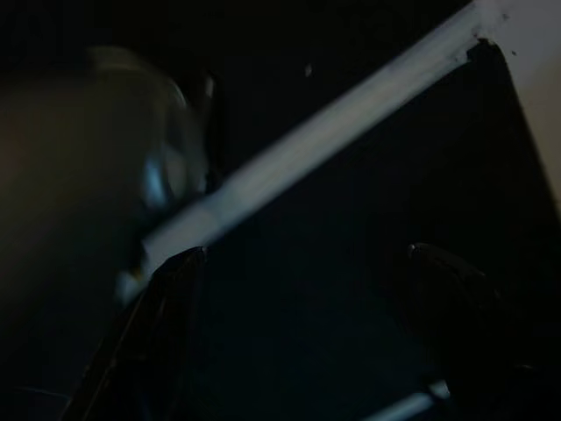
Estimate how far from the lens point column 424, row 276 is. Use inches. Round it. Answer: Approximately 4 inches.
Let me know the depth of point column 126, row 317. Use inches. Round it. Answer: The depth is 3 inches.
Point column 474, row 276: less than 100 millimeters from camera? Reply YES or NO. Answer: YES
